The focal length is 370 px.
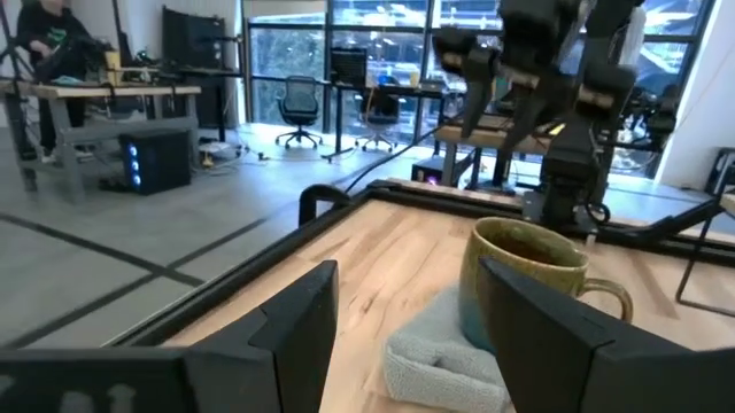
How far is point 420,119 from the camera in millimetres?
4051

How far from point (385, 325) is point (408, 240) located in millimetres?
221

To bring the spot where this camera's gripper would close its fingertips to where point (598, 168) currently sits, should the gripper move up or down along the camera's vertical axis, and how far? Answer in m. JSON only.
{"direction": "up", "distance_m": 0.087}

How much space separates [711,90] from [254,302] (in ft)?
16.19

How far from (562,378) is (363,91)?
3.85 meters

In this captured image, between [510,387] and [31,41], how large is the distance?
3.40 m

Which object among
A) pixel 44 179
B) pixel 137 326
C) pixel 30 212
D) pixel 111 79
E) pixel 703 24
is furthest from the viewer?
pixel 703 24

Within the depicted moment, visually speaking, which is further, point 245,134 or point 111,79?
point 245,134

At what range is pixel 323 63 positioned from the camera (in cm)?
453.3

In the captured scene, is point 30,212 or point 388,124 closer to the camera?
point 30,212

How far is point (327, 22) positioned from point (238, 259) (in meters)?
3.45

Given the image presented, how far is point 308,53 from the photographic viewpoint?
4557mm

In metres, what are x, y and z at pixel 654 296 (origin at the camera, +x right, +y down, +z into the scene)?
(0.375, 0.115, 0.488)

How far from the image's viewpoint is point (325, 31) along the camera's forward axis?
4409 mm

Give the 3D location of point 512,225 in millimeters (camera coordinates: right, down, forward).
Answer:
(144, 16, 378)

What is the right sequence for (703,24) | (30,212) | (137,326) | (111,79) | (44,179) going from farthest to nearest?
(703,24) > (44,179) > (111,79) > (30,212) > (137,326)

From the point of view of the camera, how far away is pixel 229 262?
76.43 inches

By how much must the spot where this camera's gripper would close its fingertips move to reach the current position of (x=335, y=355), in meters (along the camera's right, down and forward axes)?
(-0.043, 0.117, 0.238)

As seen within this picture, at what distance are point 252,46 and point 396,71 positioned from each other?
6.562 ft

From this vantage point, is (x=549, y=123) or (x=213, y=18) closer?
(x=549, y=123)

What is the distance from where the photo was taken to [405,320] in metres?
0.41

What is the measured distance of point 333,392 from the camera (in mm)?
307

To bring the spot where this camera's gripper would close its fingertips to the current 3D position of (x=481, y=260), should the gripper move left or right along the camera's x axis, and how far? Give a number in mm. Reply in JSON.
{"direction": "right", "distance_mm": 22}

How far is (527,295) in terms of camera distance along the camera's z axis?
0.08 m

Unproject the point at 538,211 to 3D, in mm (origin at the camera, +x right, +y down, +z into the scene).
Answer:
(313, 3, 697)

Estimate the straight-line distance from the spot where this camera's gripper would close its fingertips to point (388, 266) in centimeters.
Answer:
40.9

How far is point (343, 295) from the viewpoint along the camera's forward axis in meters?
0.44
